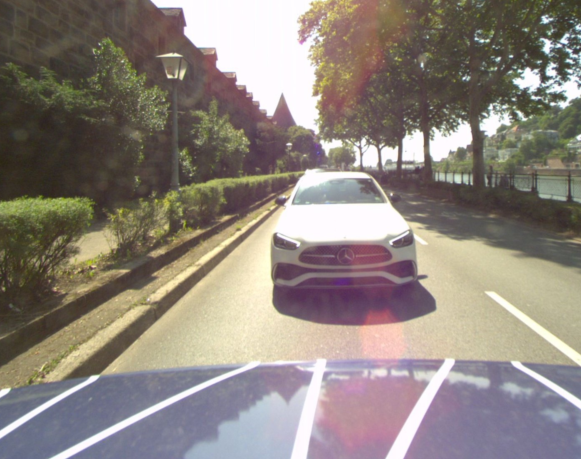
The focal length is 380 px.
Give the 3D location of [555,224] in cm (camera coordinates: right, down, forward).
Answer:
(678, -11, 916)

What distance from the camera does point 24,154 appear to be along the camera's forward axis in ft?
28.7

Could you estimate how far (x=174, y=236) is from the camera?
24.6 feet

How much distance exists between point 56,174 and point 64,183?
31cm

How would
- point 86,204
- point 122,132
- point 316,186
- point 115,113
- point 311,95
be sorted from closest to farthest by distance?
point 316,186 < point 115,113 < point 86,204 < point 122,132 < point 311,95

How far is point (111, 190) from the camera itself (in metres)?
11.9

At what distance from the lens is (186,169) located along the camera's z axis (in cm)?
1745

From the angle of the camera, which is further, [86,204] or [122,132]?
[122,132]

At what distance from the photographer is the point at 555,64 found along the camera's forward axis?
64.7ft

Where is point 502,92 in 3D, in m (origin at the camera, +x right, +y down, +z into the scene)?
(15.07, -9.58, 24.46)

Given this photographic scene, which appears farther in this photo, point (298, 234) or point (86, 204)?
point (86, 204)

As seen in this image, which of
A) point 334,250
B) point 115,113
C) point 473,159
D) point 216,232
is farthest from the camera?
point 473,159

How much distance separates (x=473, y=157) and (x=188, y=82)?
16.6 metres

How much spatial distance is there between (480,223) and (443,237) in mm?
3300

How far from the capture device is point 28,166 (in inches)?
342

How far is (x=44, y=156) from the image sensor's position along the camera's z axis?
29.6ft

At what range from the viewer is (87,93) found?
10779 millimetres

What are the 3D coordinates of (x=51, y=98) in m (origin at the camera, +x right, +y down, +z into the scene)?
(-5.58, -3.12, 9.08)

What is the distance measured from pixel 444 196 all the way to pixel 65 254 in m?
17.4

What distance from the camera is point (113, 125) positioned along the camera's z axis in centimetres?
1111

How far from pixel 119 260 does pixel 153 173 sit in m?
13.3

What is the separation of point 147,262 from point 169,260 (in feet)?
0.94

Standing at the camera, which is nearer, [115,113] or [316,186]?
[316,186]
